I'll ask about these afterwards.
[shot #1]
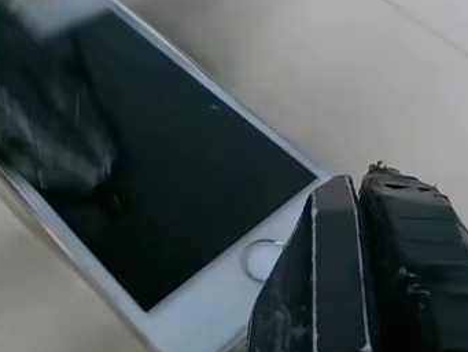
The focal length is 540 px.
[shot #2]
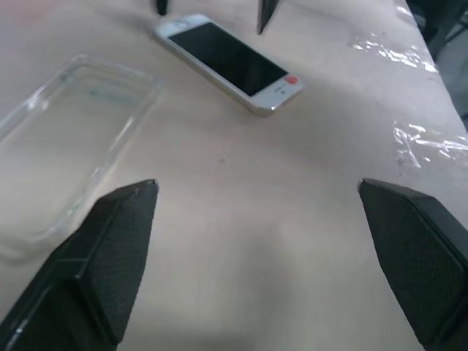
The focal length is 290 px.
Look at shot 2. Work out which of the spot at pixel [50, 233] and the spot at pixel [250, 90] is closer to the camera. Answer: the spot at pixel [50, 233]
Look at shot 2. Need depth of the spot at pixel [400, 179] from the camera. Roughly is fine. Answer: 19 cm
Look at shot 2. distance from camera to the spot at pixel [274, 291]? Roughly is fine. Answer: 12 cm
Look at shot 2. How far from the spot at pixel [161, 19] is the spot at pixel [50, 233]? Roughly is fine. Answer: 20 cm
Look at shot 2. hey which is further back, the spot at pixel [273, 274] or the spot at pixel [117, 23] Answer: the spot at pixel [117, 23]
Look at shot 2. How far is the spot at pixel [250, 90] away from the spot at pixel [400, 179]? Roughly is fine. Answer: 12 cm
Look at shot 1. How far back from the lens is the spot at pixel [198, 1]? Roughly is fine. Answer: 17 cm
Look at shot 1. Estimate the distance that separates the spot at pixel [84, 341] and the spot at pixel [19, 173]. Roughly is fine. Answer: 4 cm
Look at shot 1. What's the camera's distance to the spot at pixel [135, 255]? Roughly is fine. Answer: 12 cm
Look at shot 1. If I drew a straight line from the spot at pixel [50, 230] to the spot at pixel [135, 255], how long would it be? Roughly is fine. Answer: 2 cm
